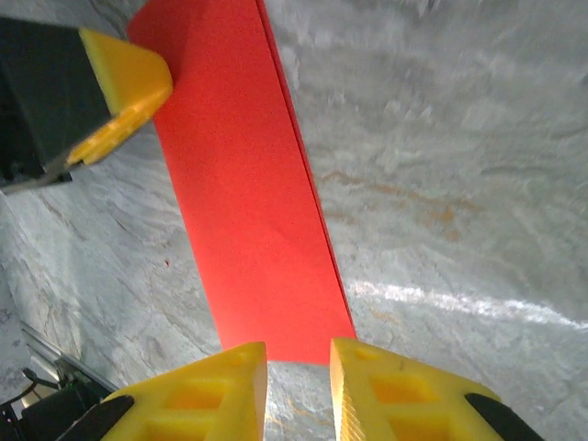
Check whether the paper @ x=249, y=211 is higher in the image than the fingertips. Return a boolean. true
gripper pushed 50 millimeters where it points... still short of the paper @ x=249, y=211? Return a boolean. true
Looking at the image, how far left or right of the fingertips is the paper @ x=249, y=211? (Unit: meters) left 0.023 meters
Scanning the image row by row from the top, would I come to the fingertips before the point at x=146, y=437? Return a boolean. true
